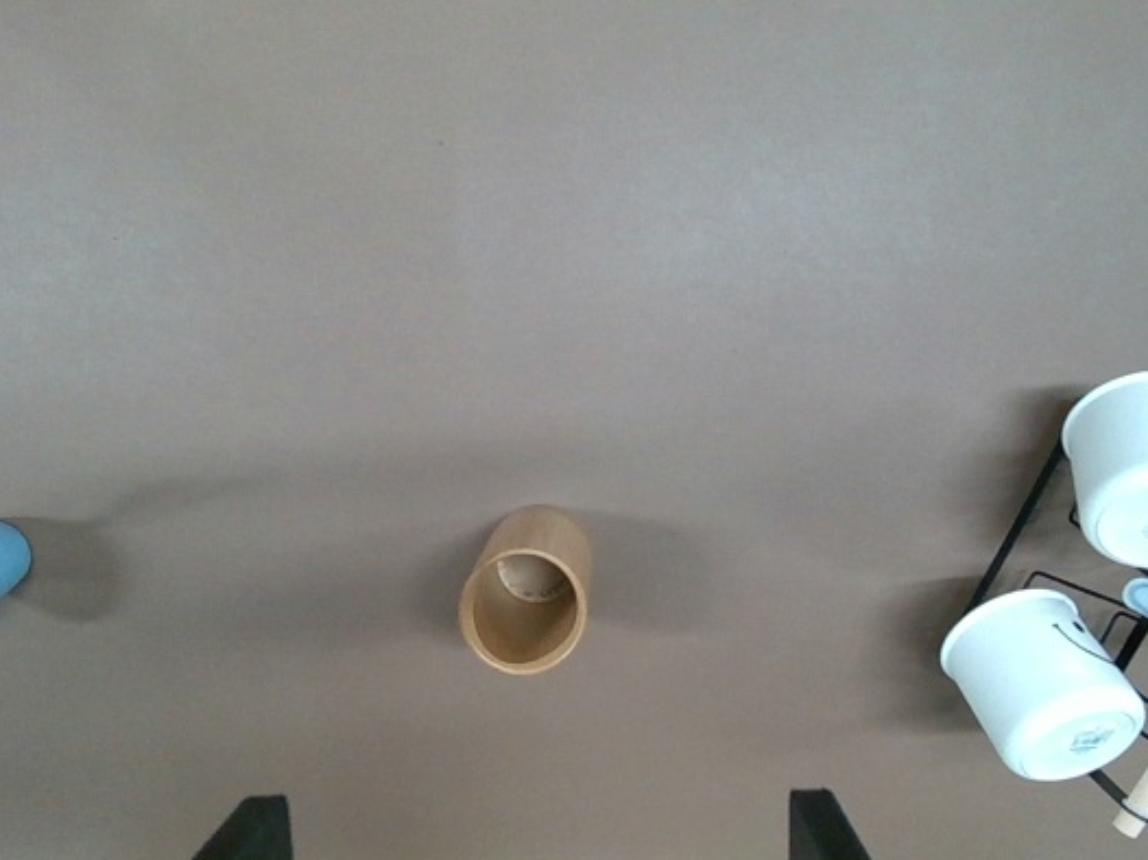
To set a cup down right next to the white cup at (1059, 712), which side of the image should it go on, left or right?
right
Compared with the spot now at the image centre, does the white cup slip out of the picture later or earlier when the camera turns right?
later
